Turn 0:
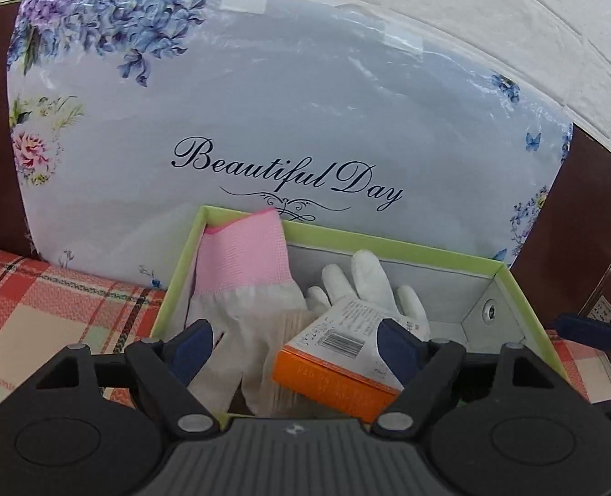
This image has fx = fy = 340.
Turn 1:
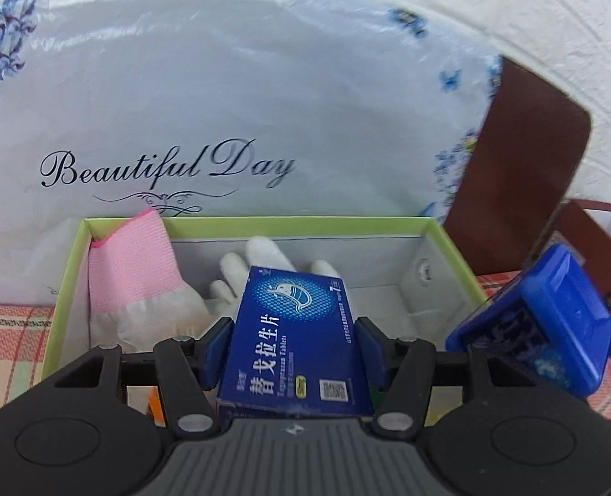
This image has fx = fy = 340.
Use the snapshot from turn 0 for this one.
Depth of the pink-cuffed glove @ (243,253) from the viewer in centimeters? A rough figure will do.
23 cm
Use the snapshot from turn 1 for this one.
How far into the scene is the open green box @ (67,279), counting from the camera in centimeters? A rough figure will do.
16 cm
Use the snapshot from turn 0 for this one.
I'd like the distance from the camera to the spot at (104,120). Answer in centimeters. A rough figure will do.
20 cm
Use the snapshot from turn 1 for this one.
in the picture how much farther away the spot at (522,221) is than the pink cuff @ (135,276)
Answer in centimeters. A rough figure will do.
15 cm
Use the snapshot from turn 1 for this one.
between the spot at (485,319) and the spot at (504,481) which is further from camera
the spot at (485,319)
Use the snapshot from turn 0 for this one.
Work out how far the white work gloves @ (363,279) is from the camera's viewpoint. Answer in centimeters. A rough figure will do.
25 cm
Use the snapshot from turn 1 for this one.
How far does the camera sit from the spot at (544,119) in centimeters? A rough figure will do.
25 cm
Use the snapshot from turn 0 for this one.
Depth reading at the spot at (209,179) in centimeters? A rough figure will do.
23 cm
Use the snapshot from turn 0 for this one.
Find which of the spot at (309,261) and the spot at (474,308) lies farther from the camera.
the spot at (474,308)
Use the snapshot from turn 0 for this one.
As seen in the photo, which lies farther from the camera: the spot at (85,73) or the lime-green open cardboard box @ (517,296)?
the lime-green open cardboard box @ (517,296)
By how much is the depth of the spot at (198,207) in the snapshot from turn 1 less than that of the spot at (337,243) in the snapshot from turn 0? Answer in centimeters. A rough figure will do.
4 cm
